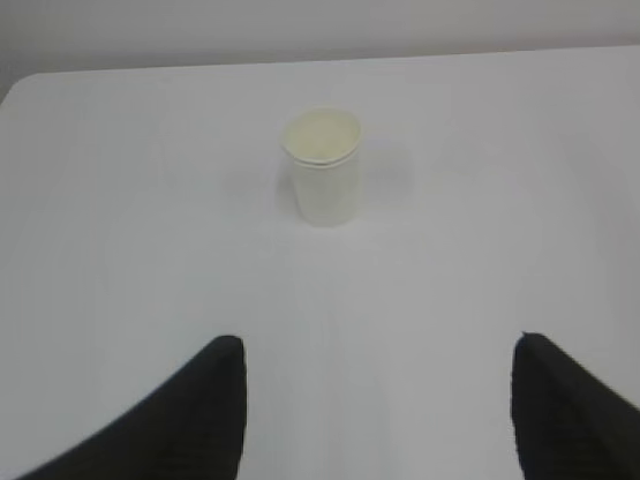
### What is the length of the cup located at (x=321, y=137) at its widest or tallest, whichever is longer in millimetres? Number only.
105

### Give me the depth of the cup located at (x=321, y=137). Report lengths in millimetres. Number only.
512

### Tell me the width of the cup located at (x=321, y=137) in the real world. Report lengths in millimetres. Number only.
55

